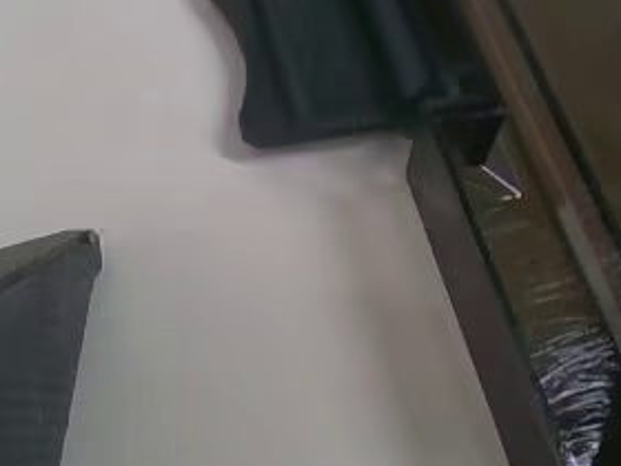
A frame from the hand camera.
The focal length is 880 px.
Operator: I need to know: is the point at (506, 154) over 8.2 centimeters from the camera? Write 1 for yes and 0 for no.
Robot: 1
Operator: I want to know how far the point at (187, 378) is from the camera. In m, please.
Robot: approx. 0.103 meters
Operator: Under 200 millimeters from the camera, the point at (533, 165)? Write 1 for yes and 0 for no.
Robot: 1
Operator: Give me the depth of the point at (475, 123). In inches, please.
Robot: approx. 4.3 inches
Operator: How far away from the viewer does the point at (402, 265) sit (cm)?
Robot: approx. 11.5 centimeters
